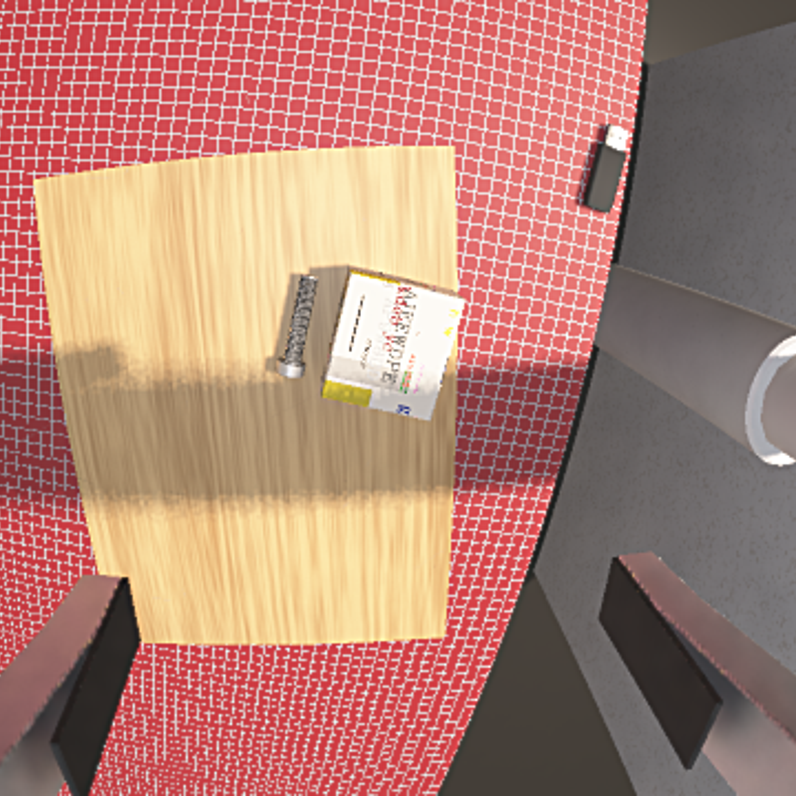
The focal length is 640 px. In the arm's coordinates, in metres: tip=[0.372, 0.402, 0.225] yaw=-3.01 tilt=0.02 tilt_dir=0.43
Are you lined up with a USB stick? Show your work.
USB stick: at (606, 171)
Where the gripper would land: (344, 336)
Error right in the picture ~ 0.143 m
Error up in the picture ~ 0.085 m
Picture right, in the arm's axes = (cos(yaw), sin(yaw)) = (cos(-3.01), sin(-3.01)) = (-0.991, -0.131)
Picture up, in the arm's axes = (-sin(yaw), cos(yaw)) = (0.131, -0.991)
Move = error right * picture right + error up * picture up = 0.143 * (-0.991, -0.131) + 0.085 * (0.131, -0.991) = (-0.131, -0.103) m
Goal = tip + move = (0.372, 0.402) + (-0.131, -0.103) = (0.241, 0.299) m
Distance to move = sqrt((-0.131)**2 + (-0.103)**2) = 0.167 m
Lined up (within 0.02 m)? 0.167 >= 0.02, so no
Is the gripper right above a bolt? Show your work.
Bolt: at (297, 330)
Where the gripper would land: (344, 336)
Error right in the picture ~ -0.024 m
Error up in the picture ~ -0.001 m
Picture right, in the arm's axes = (cos(yaw), sin(yaw)) = (cos(-3.01), sin(-3.01)) = (-0.991, -0.131)
Picture up, in the arm's axes = (-sin(yaw), cos(yaw)) = (0.131, -0.991)
Move = error right * picture right + error up * picture up = -0.024 * (-0.991, -0.131) + (-0.001) * (0.131, -0.991) = (0.024, 0.004) m
Goal = tip + move = (0.372, 0.402) + (0.024, 0.004) = (0.396, 0.406) m
Distance to move = sqrt(0.024**2 + 0.004**2) = 0.024 m
Lined up (within 0.02 m)? 0.024 >= 0.02, so no
